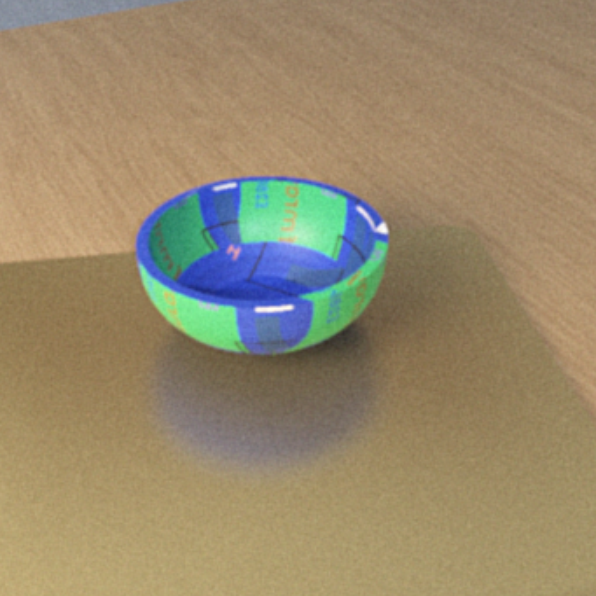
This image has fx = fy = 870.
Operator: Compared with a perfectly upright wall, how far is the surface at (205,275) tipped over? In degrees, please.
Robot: 50°
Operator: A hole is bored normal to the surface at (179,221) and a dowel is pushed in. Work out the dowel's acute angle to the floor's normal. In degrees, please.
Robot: 83°
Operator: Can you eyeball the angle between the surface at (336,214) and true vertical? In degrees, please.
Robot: 8°
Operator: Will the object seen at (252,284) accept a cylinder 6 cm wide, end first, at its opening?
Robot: Yes
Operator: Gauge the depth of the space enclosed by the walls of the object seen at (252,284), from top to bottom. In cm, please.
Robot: 4 cm
